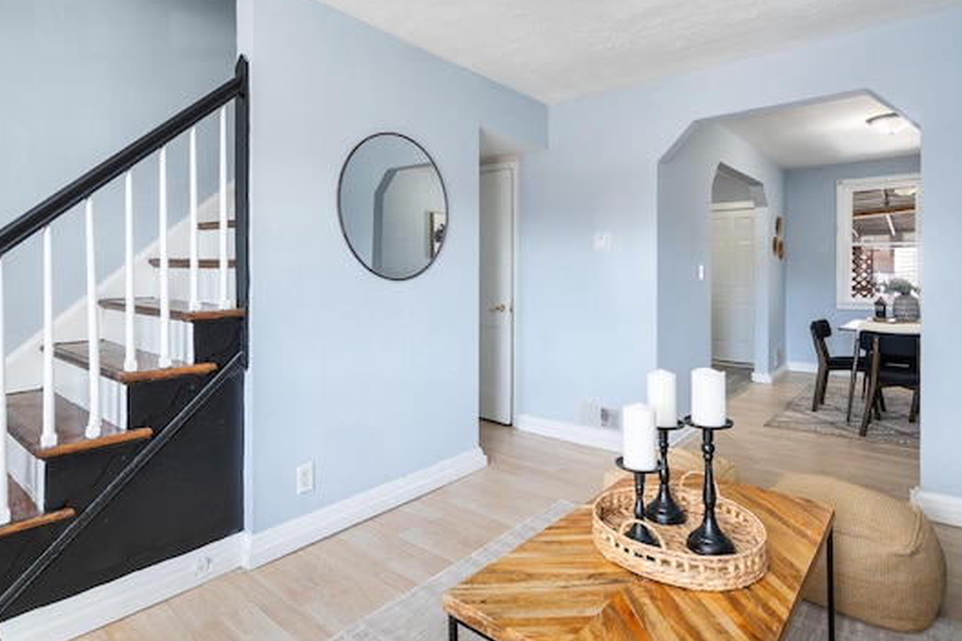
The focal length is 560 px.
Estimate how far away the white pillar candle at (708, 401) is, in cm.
128.0
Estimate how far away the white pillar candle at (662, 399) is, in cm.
140.0
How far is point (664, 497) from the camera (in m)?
1.472
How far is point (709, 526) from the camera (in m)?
1.282
